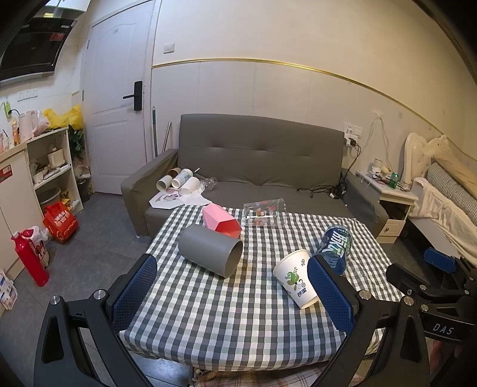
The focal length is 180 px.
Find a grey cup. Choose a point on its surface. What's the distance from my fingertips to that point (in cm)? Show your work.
Where the fingertips would meet: pixel (231, 251), depth ≈ 13.1 cm
Grey cup: pixel (216, 251), depth ≈ 28.3 cm
Ahead = object depth - fingertip depth = 28.3 - 13.1 = 15.2 cm
Right of the fingertips ≈ -2.5 cm
Down from the fingertips ≈ 4.1 cm
Total distance = sqrt(ahead^2 + right^2 + down^2) = sqrt(15.2^2 + (-2.5)^2 + 4.1^2) = 15.9 cm
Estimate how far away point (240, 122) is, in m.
1.11
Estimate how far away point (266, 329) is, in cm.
21.8
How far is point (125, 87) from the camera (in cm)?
110.8
